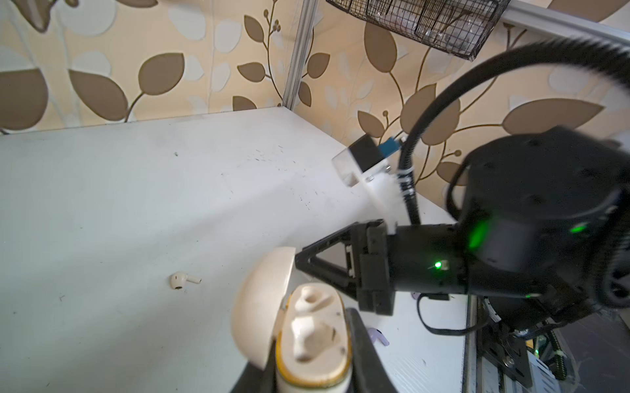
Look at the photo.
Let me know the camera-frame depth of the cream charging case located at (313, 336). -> It's 6.9 cm away.
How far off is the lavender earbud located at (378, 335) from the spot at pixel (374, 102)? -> They're about 61.7 cm apart.
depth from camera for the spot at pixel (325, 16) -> It's about 69.7 cm away.
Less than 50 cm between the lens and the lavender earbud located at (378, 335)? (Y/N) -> Y
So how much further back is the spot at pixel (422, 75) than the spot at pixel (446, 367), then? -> 31.3 cm, approximately.
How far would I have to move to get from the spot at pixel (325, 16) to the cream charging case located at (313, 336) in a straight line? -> ~85.1 cm
